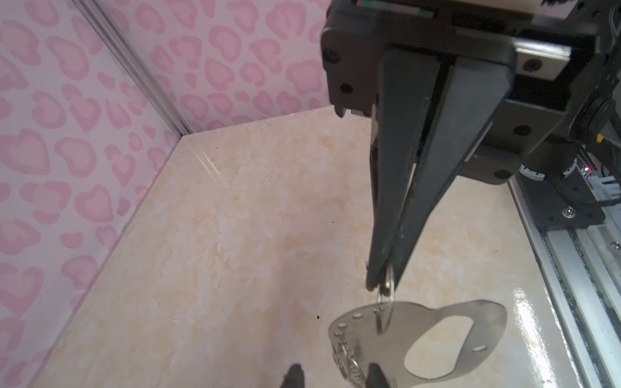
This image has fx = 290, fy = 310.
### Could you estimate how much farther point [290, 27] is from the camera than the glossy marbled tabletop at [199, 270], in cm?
15.9 cm.

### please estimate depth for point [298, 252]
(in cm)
43.7 cm.

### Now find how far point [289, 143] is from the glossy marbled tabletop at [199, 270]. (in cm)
29.8 cm.

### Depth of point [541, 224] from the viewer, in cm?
33.1 cm.

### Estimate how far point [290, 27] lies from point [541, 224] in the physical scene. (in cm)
57.6 cm.

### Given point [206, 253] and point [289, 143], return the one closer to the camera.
Point [206, 253].

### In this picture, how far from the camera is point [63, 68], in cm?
59.5 cm.

